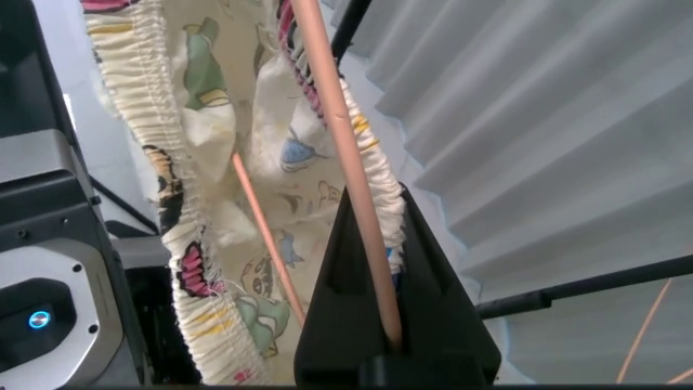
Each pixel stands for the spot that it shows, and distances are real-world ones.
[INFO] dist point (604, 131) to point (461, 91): 50.3 cm
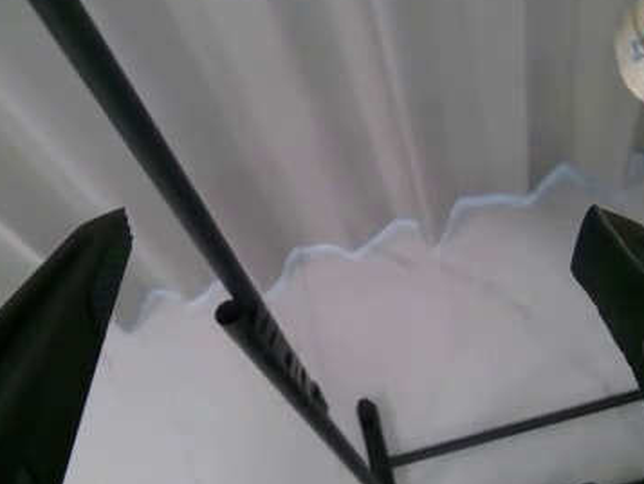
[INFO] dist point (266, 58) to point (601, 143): 72.3 cm
